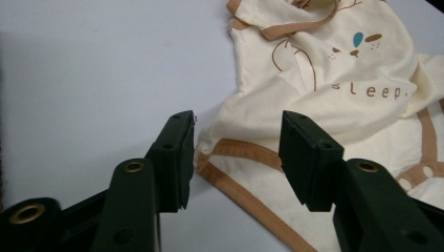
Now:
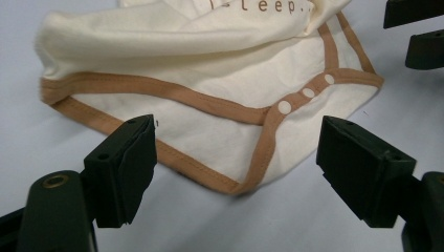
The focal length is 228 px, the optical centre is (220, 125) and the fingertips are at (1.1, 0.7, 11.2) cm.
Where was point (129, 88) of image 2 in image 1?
[246, 154]
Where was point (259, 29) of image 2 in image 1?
[364, 115]
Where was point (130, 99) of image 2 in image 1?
[246, 164]
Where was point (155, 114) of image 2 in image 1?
[267, 184]
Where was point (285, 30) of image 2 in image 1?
[387, 116]
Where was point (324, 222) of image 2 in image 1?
out of view
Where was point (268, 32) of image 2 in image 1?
[372, 117]
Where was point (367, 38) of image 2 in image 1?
out of view
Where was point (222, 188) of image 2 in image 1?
out of view
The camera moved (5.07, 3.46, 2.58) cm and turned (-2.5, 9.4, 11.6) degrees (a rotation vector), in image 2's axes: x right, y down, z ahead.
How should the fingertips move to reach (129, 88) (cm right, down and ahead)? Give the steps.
In image 1: (246, 154)
Lens distortion: small
Corrected for the turn = (246, 154) rotated by (2.5, -9.4, -11.6) degrees = (213, 142)
Shift in x = 213 - 129 = 84 px
Pixels from centre = 213 - 220 = -7 px
Depth = (focal length · move right - pixels from centre · move ahead) / shift = (228 · 5.07 - (-7) · 2.58) / 84 = (1155.96 - (-18.06)) / 84 = 1174.02 / 84 = 14.0 cm
Right of the camera = (x - centre x) · depth / focal length = (129 - 220) · 14.0 / 228 = -5.6 cm
Down from the camera = (y - centre y) · depth / focal length = (88 - 125) · 14.0 / 228 = -2.3 cm
Offset = (right, down, depth) - fingertips = (-5.6, -2.3, 14.0) - (1.1, 0.7, 11.2) = (-6.7, -3.0, 2.8) cm
Between the fingers? no
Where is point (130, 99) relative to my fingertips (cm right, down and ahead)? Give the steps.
In image 1: (246, 164)
Lens distortion: small
Corrected for the turn = (246, 164) rotated by (2.5, -9.4, -11.6) degrees = (215, 151)
Shift in x = 215 - 130 = 85 px
Pixels from centre = 215 - 220 = -5 px
Depth = (focal length · move right - pixels from centre · move ahead) / shift = (228 · 5.07 - (-5) · 2.58) / 85 = (1155.96 - (-12.9)) / 85 = 1168.86 / 85 = 13.8 cm
Right of the camera = (x - centre x) · depth / focal length = (130 - 220) · 13.8 / 228 = -5.4 cm
Down from the camera = (y - centre y) · depth / focal length = (99 - 125) · 13.8 / 228 = -1.6 cm
Offset = (right, down, depth) - fingertips = (-5.4, -1.6, 13.8) - (1.1, 0.7, 11.2) = (-6.5, -2.3, 2.6) cm
Between the fingers? no
